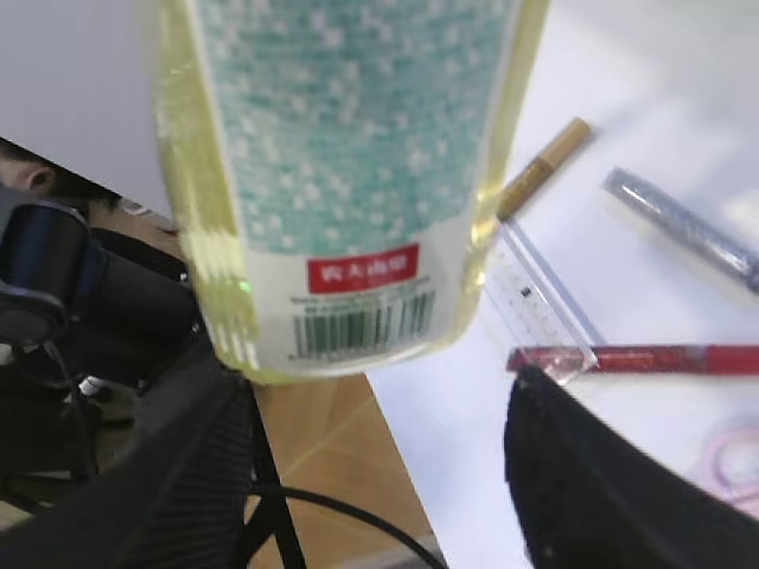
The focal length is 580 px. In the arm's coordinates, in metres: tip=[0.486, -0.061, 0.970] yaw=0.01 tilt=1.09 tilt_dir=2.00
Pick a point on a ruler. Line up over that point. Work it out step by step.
Ruler: pixel (540, 302)
Where the gripper would land: (648, 491)
Offset right in the image ≈ -0.037 m
Offset up in the image ≈ 0.107 m
Image right, in the arm's axes = (cos(yaw), sin(yaw)) = (cos(0.01), sin(0.01)) = (1.000, 0.010)
Image up, in the arm's axes = (-sin(yaw), cos(yaw)) = (-0.010, 1.000)
Move = offset right × image right + offset up × image up = -0.037 × (1.000, 0.010) + 0.107 × (-0.010, 1.000) = (-0.038, 0.107) m
New position = tip + move = (0.486, -0.061) + (-0.038, 0.107) = (0.448, 0.046) m
Distance to move = √((-0.038)² + 0.107²) = 0.114 m
Lined up already (within 0.02 m)? 0.114 ≥ 0.02, so no
